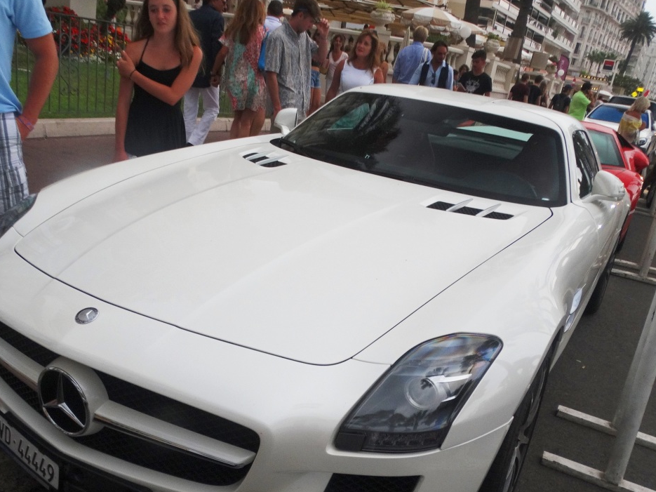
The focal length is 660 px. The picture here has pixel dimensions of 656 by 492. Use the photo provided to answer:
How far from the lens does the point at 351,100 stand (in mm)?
3868

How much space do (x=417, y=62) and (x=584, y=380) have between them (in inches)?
233

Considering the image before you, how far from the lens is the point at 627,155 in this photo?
7.77m

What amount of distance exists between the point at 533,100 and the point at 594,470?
14.0 m

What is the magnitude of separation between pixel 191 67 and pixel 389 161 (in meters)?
1.45

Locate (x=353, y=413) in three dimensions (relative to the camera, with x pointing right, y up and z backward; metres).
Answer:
(0.06, -0.43, -1.67)

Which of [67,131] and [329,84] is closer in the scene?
[67,131]

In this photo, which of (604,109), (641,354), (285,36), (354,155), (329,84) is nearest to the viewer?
(641,354)

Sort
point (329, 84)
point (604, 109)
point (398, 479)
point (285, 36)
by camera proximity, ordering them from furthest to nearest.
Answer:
point (604, 109) → point (329, 84) → point (285, 36) → point (398, 479)

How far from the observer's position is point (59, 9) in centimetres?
987

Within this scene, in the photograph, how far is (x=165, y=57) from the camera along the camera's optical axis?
12.9ft

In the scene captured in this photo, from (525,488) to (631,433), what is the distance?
1.60ft

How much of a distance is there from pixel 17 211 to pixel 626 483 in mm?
2777

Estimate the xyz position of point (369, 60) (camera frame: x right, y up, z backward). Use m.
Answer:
(0.47, 2.14, -7.70)

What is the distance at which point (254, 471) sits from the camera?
1625 millimetres

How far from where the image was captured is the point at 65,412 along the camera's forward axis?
1774mm

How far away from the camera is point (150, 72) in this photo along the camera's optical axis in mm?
3929

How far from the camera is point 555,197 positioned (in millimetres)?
3175

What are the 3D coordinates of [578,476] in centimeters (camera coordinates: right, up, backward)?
(109, -100, -286)

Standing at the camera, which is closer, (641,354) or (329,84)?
(641,354)

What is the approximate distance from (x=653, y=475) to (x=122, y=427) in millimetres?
2474

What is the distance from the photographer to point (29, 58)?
669 centimetres

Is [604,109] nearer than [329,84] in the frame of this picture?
No
